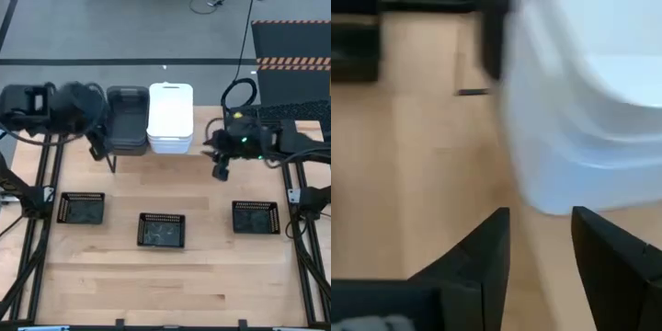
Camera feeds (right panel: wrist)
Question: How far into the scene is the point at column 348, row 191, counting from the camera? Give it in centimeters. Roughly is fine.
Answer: 35cm

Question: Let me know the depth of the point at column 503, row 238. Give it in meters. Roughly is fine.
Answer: 0.08m

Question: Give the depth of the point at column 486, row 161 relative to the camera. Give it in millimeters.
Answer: 400mm

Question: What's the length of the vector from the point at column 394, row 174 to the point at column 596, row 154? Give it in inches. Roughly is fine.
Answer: 11in

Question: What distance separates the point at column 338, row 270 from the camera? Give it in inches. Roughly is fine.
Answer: 12in

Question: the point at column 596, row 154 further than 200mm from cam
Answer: no

